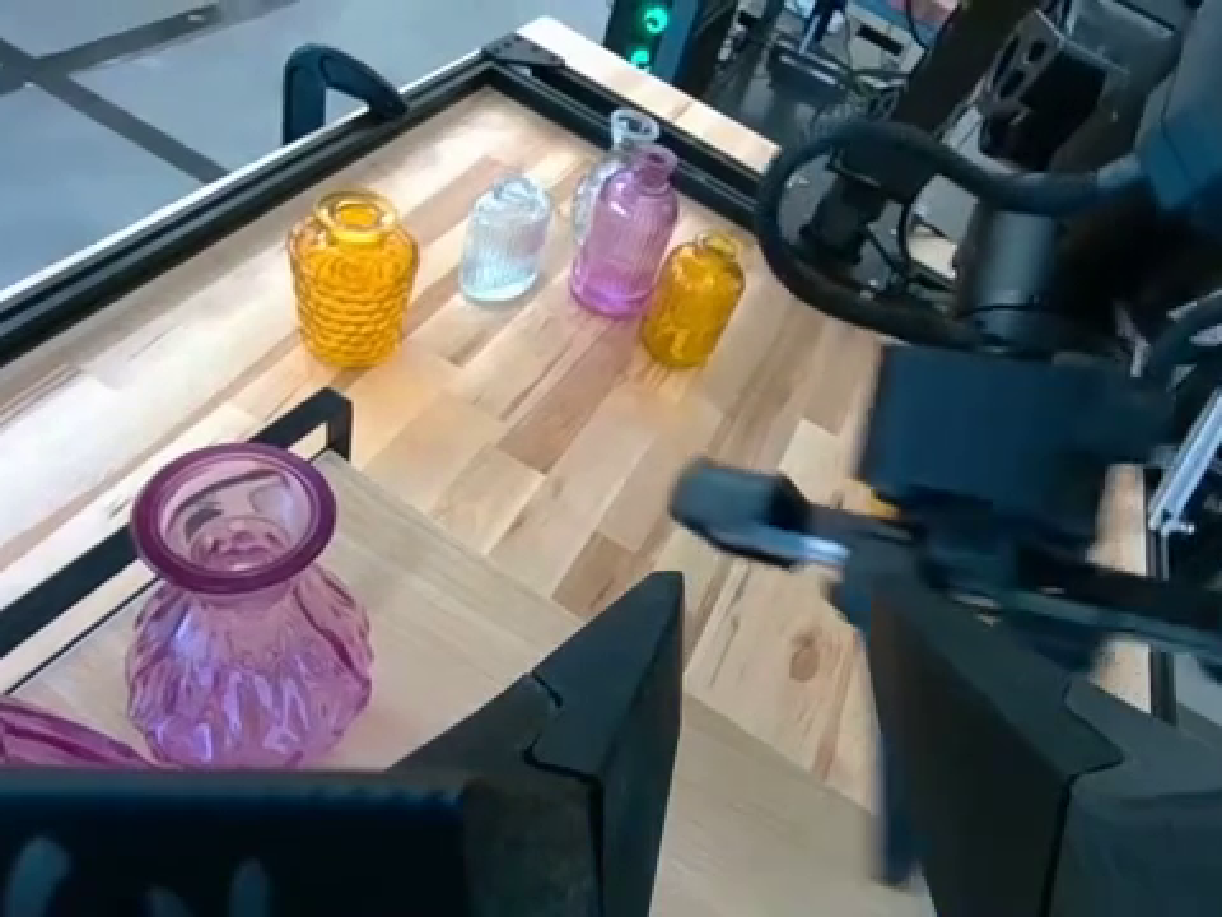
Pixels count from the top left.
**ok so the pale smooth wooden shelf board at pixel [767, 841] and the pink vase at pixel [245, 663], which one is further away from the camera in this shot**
The pale smooth wooden shelf board

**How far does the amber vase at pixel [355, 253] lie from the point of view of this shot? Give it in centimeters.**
About 46.9 centimeters

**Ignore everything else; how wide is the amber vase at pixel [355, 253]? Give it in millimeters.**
About 66 millimeters

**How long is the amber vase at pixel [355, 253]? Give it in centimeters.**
About 10.6 centimeters

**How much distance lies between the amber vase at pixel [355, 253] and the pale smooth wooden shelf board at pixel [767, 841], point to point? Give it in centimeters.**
About 38.4 centimeters

